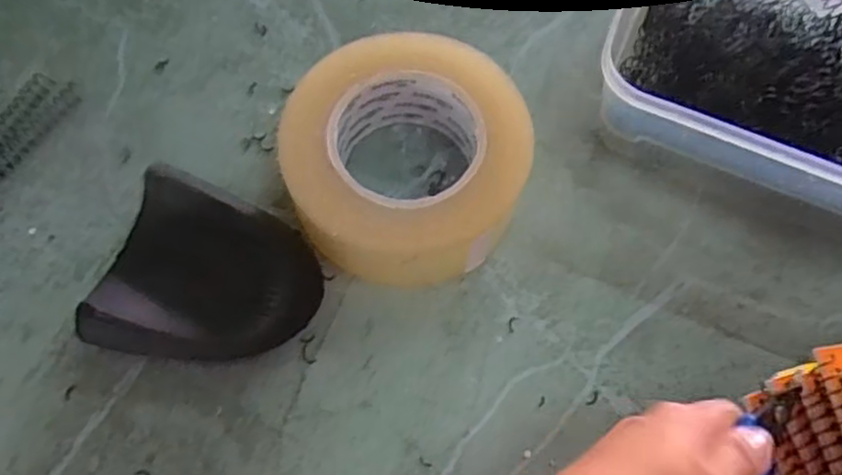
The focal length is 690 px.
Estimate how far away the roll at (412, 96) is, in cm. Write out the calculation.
Edges: (277, 159), (533, 159)
Actual size ≈ 14.0 cm
Size in the image = 533 − 277 = 256 px
Distance = focal length × actual size / size in the image = 690 × 14.0 / 256 = 37.7 cm
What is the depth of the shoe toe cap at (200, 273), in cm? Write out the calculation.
Edges: (129, 231), (310, 321)
Actual size ≈ 10.6 cm
Size in the image = √((310 − 129)² + (321 − 231)²) = 202 px
Distance = focal length × actual size / size in the image = 690 × 10.6 / 202 = 36.2 cm
